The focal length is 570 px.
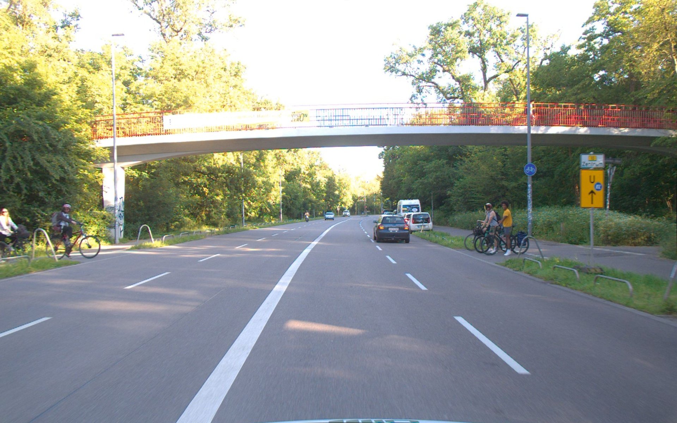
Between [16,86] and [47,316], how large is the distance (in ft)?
65.2

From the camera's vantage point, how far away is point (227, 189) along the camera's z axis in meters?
60.5

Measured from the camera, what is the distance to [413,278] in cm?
1331

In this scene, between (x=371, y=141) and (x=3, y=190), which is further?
(x=371, y=141)

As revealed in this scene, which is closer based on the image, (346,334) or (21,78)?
(346,334)

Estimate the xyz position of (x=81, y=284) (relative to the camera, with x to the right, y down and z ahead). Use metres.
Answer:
(-5.48, 1.52, 11.89)

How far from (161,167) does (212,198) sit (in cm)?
1420

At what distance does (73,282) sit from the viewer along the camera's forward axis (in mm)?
12274

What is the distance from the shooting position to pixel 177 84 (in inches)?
1643

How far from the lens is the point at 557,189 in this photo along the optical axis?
5357 centimetres

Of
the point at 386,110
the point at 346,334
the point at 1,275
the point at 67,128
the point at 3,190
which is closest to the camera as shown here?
the point at 346,334

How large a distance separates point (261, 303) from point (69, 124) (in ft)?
60.9

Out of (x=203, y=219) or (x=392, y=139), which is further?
(x=203, y=219)

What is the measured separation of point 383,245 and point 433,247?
262 centimetres

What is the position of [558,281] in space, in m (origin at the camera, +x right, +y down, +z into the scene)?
(4.84, 1.58, 12.85)

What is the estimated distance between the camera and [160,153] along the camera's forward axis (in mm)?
32271

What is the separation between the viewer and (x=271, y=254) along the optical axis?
19.6m

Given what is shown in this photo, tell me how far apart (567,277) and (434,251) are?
32.8ft

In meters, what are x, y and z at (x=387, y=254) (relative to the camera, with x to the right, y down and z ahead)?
(1.61, 1.63, 21.02)

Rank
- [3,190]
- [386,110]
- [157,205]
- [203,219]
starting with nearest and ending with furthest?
[3,190] → [386,110] → [157,205] → [203,219]

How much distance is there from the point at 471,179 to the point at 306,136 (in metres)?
16.7

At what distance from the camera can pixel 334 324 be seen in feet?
25.5

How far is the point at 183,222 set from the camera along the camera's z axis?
137 feet
